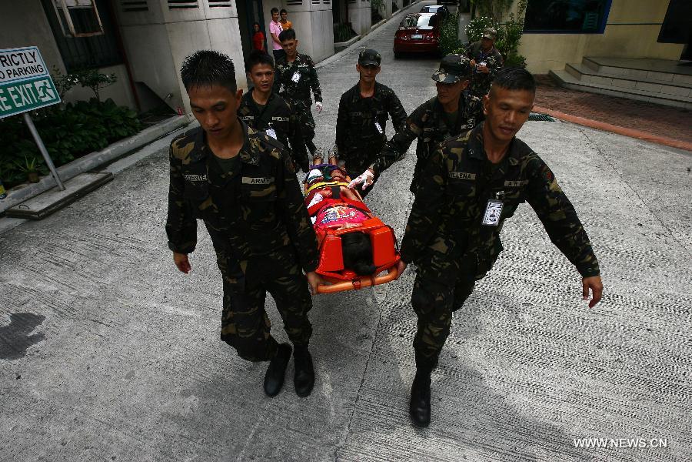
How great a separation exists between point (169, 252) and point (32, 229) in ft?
6.02

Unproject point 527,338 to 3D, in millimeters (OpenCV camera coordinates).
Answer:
(1414, 834, 3014)

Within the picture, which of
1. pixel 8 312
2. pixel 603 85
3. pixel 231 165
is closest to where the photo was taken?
pixel 231 165

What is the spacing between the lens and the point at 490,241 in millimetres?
2215

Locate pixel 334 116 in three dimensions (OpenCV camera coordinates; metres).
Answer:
(-0.24, -2.43, 8.25)

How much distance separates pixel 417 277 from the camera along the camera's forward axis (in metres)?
2.35

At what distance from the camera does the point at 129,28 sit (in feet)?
25.2

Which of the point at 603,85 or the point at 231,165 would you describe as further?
the point at 603,85

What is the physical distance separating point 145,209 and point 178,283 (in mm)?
1778

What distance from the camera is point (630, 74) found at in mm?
9500

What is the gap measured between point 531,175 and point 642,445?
1.77 metres

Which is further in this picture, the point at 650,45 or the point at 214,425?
the point at 650,45

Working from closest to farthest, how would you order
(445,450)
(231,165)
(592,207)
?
1. (231,165)
2. (445,450)
3. (592,207)

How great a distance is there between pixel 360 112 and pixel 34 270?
3655 millimetres

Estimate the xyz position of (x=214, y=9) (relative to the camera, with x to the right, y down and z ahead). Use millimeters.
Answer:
(-2942, -4961, 8695)

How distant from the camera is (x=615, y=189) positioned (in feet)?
16.7

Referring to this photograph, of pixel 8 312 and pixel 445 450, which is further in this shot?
pixel 8 312

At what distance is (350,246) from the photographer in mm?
2652

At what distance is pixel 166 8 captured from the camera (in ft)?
24.4

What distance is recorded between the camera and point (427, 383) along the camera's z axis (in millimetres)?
2469

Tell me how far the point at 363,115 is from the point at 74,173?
14.9 feet

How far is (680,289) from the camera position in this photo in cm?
345

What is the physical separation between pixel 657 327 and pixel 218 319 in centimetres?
353
